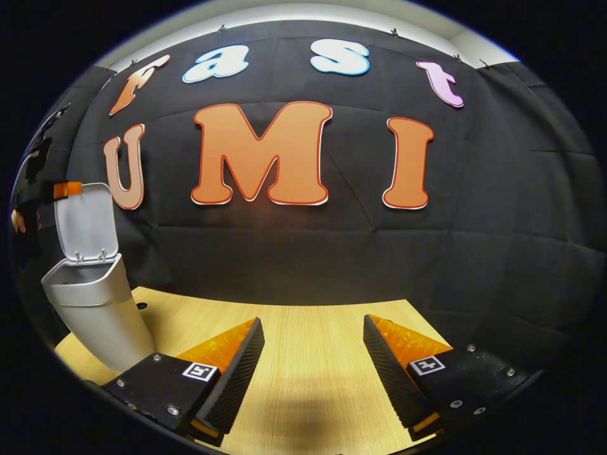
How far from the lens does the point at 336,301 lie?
594 millimetres

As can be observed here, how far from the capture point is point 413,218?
19.89 inches

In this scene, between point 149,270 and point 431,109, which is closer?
point 431,109

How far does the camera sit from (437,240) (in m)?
0.528

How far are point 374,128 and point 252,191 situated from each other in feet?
1.169

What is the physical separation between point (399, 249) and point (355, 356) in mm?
353

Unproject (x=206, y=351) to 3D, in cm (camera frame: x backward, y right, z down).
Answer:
(-8.6, -5.6, 8.1)

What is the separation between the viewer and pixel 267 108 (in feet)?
1.375

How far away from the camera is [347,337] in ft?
1.449

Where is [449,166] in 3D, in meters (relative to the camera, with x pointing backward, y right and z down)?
(-0.458, 0.433, -0.210)

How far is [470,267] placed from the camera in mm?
536

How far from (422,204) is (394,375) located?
536 millimetres

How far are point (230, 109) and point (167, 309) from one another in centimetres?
69.7

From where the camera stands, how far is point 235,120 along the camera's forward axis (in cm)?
42.2

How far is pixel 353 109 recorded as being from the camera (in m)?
0.420

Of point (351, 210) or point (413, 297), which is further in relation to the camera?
point (413, 297)

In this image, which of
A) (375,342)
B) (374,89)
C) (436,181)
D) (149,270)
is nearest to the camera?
(375,342)

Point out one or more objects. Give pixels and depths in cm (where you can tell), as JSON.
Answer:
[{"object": "bin", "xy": [96, 310]}, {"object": "table", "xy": [310, 354], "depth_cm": 38.4}]
